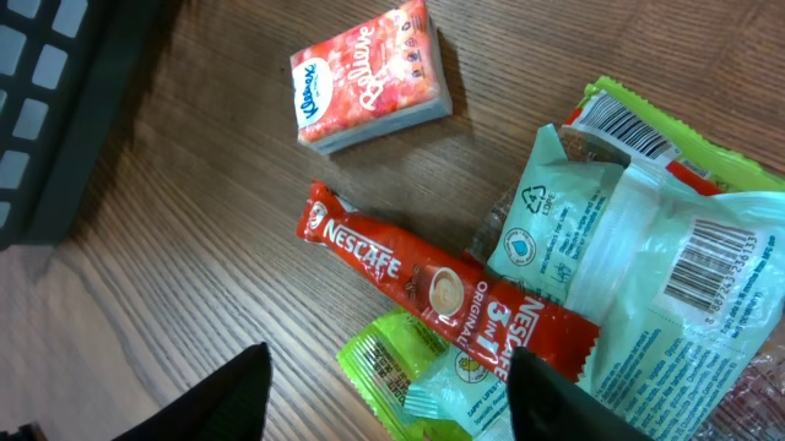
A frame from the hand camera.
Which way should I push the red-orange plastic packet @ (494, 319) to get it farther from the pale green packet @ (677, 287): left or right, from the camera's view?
Left

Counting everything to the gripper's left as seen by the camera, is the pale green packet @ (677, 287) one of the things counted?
No

